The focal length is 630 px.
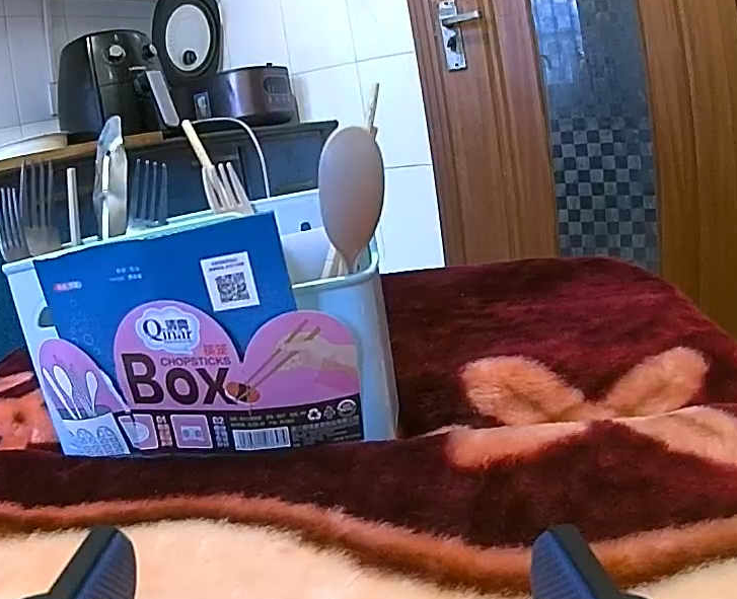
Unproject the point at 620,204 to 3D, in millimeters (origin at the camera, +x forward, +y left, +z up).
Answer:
(1384, -598, 236)

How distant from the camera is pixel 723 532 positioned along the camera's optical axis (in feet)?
0.567

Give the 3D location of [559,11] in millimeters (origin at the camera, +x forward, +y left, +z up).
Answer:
(1305, -450, 683)

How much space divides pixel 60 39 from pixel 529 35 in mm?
1174

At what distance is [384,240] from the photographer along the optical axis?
168.3 cm

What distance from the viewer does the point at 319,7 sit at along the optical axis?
1.551 meters

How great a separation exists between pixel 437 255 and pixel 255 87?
0.635 metres

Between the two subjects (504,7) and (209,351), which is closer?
(209,351)

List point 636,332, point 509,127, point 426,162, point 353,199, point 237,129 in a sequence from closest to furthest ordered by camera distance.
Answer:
point 353,199, point 636,332, point 237,129, point 509,127, point 426,162

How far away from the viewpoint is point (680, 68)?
123.2 cm

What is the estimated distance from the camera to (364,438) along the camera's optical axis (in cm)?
28.7

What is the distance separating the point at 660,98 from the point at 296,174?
0.895 meters

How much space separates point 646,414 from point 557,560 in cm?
22.3

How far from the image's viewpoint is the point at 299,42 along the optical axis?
1.602 metres

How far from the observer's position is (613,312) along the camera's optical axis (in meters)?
0.397

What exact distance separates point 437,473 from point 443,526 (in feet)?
0.117

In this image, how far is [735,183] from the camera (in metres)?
1.247

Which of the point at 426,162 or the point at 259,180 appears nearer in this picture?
the point at 259,180

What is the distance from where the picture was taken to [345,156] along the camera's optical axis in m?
0.233

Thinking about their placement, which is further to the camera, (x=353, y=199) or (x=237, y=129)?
(x=237, y=129)

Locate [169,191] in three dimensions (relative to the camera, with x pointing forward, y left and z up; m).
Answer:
(1.112, 0.367, 0.209)

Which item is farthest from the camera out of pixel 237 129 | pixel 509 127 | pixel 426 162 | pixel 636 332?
pixel 426 162

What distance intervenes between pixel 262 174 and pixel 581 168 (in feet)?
2.434
